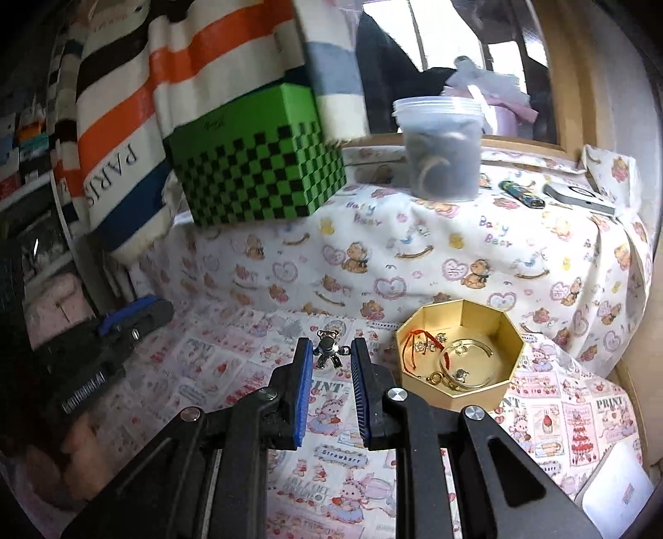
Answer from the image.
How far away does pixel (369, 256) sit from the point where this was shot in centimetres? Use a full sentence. From the viewpoint of this photo, pixel (369, 256) is 26.2 centimetres away.
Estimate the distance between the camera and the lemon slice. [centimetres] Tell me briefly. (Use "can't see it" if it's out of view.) can't see it
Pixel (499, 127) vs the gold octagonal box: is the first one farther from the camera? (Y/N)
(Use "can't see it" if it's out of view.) Y
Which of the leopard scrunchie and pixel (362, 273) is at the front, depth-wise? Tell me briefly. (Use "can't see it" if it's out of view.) can't see it
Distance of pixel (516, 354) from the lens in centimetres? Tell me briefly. The picture puts pixel (516, 354) at a depth of 18.2 centimetres.
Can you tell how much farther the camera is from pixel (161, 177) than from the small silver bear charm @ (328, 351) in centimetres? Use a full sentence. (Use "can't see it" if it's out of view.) The distance from the camera to pixel (161, 177) exceeds that to the small silver bear charm @ (328, 351) by 17.8 centimetres.
